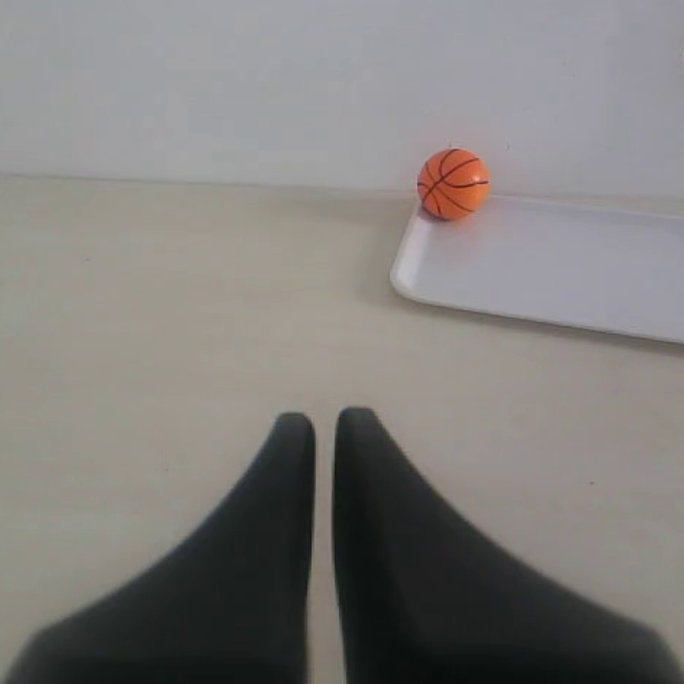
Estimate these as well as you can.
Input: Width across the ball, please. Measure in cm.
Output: 5.9 centimeters
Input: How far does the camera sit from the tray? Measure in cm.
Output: 55.2 centimeters
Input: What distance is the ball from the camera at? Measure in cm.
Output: 59.6 centimeters
